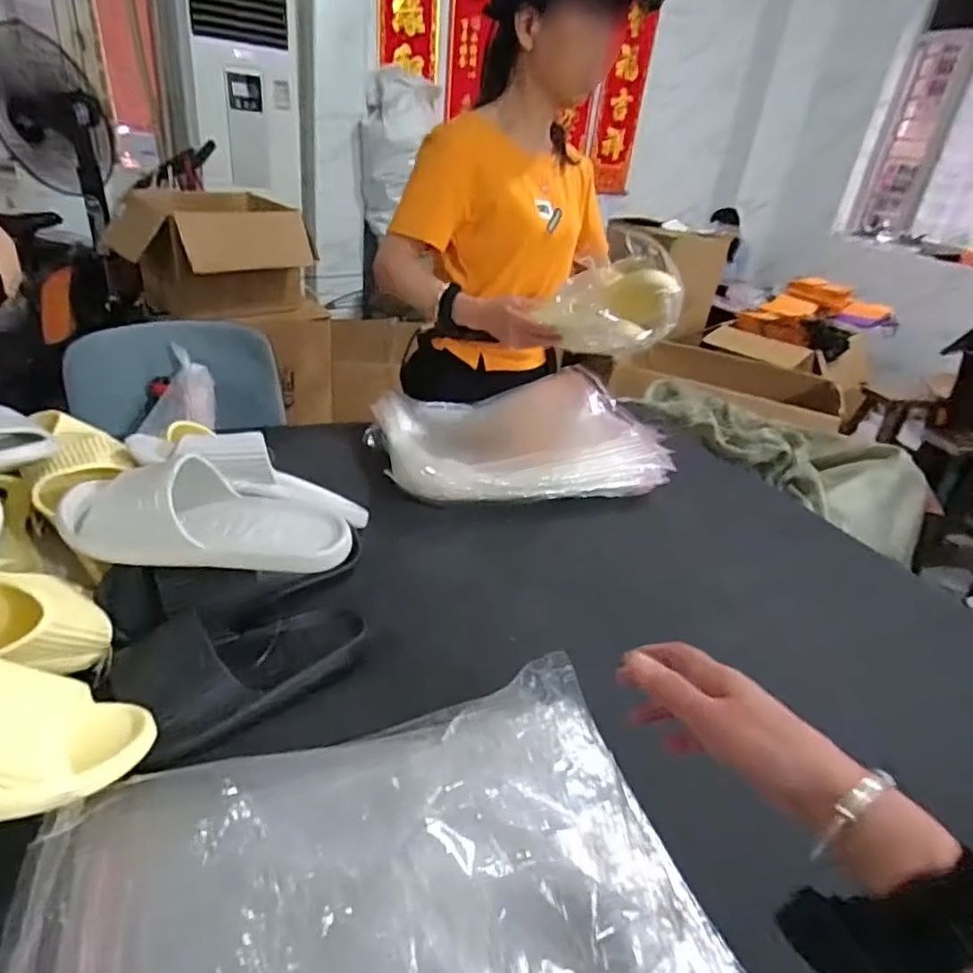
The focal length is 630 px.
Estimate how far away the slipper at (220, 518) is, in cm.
60.8
